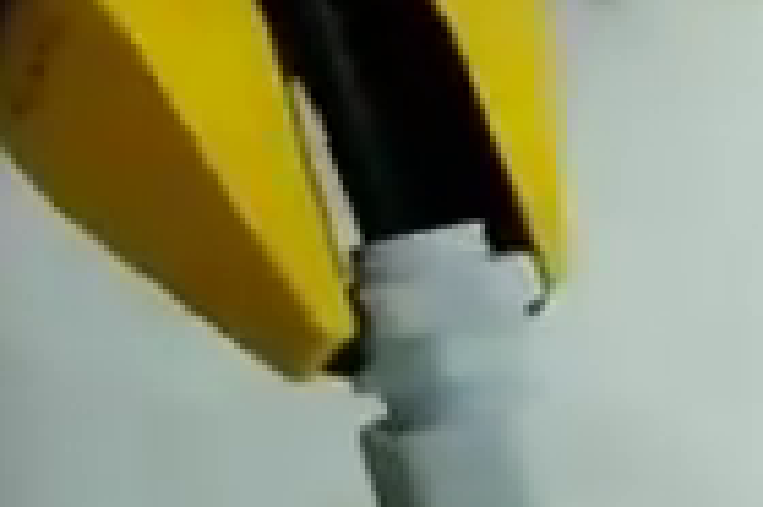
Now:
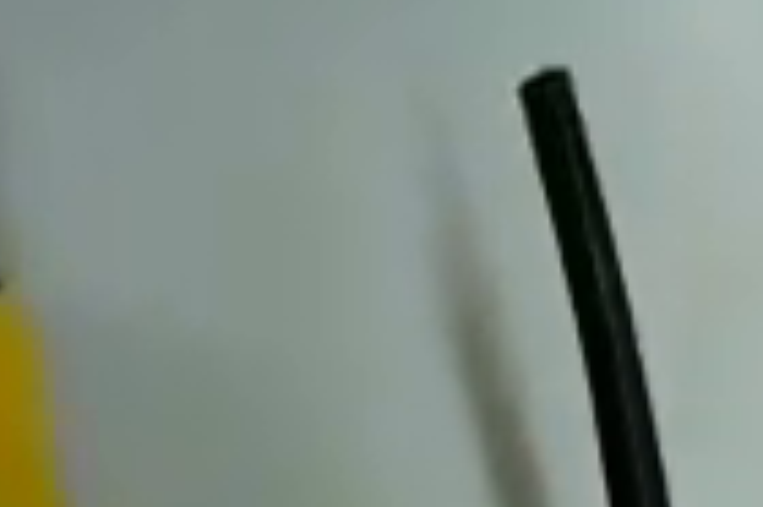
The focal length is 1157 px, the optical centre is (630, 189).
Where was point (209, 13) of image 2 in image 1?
hidden
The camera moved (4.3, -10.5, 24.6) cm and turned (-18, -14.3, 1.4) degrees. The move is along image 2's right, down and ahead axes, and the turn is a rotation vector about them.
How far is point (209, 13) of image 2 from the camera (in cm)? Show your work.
In image 1: hidden, so can't triangulate
Depth: about 20.5 cm
